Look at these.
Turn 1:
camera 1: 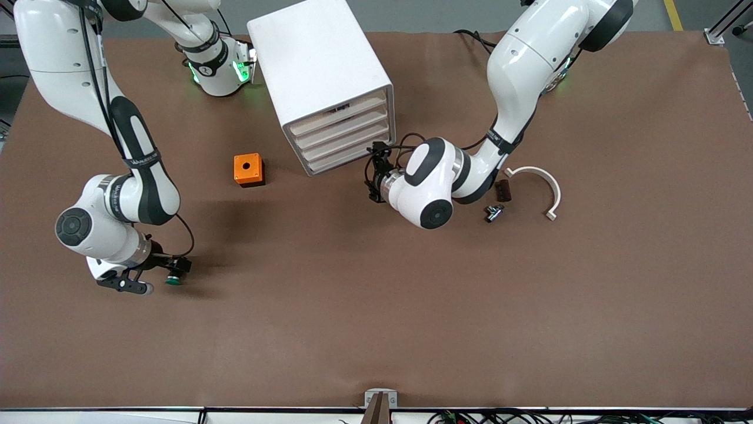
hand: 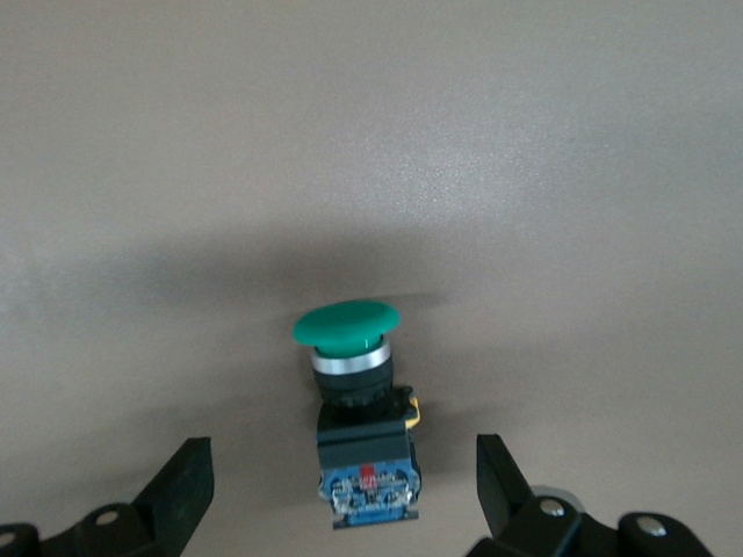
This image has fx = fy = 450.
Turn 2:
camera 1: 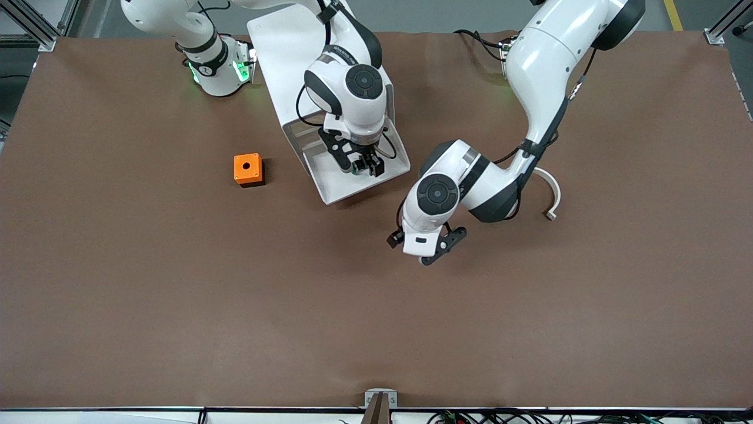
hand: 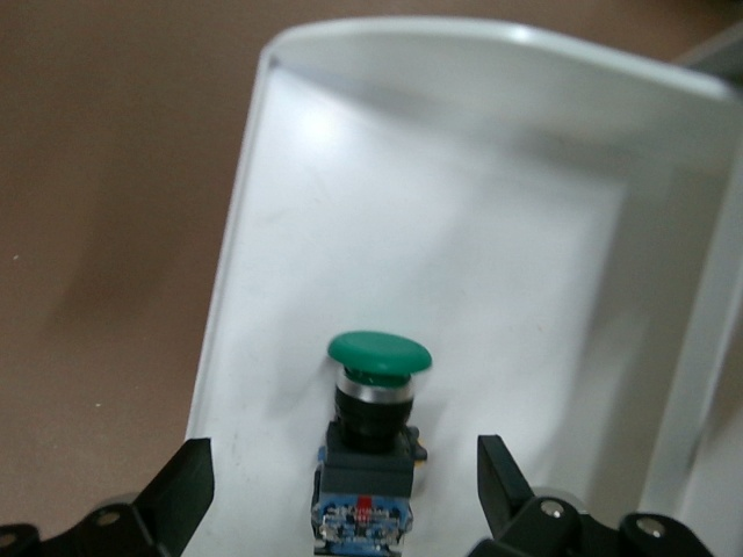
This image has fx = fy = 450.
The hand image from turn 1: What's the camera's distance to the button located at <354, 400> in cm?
16.7 cm
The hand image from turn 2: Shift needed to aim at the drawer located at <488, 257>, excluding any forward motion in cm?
6.7 cm to the right / 6.4 cm up
